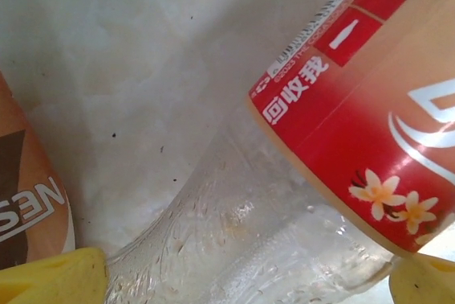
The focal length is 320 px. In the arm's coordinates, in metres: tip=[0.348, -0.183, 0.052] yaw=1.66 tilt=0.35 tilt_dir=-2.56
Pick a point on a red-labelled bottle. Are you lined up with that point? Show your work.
Red-labelled bottle: at (372, 141)
Where the gripper would land: (264, 219)
Gap right in the image ~ 0.028 m
Gap up in the image ~ 0.041 m
Image right, in the arm's axes = (cos(yaw), sin(yaw)) = (cos(1.66), sin(1.66)) = (-0.089, 0.996)
Image up, in the arm's axes = (-sin(yaw), cos(yaw)) = (-0.996, -0.089)
Move = gap right * image right + gap up * image up = 0.028 * (-0.089, 0.996) + 0.041 * (-0.996, -0.089) = (-0.043, 0.024) m
Target = tip + move = (0.348, -0.183) + (-0.043, 0.024) = (0.305, -0.159) m
Distance to move = sqrt((-0.043)**2 + 0.024**2) = 0.049 m
Lined up (within 0.02 m)? 0.049 >= 0.02, so no
